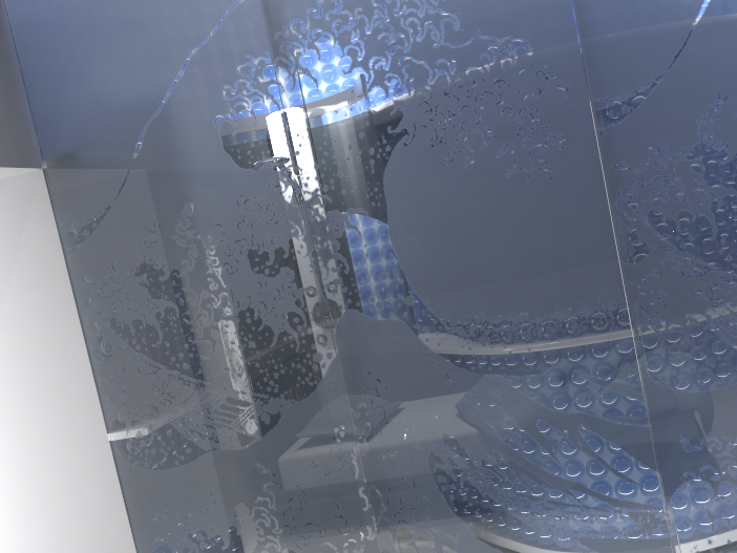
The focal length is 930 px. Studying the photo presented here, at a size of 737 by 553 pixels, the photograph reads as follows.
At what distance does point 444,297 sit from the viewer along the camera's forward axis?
3.38 metres

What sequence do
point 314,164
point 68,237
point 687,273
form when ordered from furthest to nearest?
point 68,237, point 314,164, point 687,273

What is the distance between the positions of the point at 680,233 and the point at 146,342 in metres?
2.05

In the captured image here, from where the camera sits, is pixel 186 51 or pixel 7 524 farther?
pixel 7 524

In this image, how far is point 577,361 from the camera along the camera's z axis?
3.29 meters

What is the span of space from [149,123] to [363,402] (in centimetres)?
134

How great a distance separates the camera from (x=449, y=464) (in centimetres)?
344

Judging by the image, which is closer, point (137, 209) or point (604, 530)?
point (604, 530)

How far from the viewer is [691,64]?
122 inches

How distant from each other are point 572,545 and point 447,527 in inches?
18.2

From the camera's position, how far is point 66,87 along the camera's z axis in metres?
3.64

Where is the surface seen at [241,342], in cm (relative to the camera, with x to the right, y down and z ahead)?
(-49, 26, 359)

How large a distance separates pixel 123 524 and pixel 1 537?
0.59 metres

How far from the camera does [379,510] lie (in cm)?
351

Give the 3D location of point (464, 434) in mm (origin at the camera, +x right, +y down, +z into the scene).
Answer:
(355, 585, 3412)

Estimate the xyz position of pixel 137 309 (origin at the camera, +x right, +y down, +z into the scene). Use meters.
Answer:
(-0.92, 0.13, 3.68)

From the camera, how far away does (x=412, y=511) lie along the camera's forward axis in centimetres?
349

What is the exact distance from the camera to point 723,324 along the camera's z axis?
124 inches

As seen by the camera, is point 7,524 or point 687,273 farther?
point 7,524

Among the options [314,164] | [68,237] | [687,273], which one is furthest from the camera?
[68,237]

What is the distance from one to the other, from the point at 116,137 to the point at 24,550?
181 cm

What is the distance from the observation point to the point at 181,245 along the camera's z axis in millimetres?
3608

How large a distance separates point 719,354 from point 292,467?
163 centimetres
